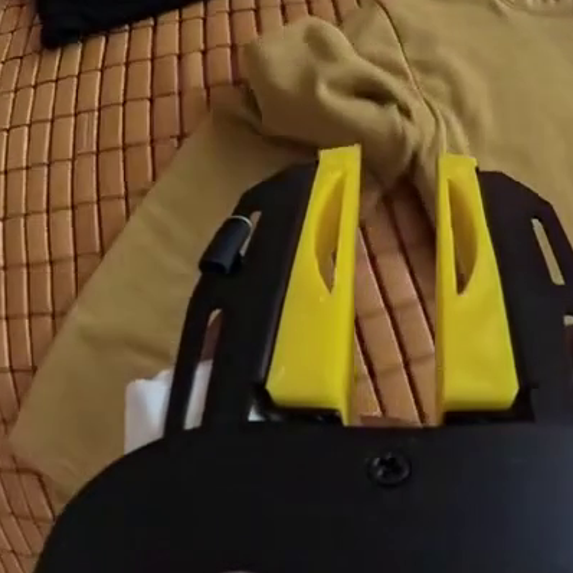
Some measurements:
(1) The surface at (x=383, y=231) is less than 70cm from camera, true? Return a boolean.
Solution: True
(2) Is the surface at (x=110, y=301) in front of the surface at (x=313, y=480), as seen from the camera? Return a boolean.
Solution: False
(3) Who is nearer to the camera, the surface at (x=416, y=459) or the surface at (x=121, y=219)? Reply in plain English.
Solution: I'd say the surface at (x=416, y=459).
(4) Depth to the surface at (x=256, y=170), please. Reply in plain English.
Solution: 29.8cm or so.
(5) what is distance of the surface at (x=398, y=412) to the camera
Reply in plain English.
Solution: Approximately 27.6cm.
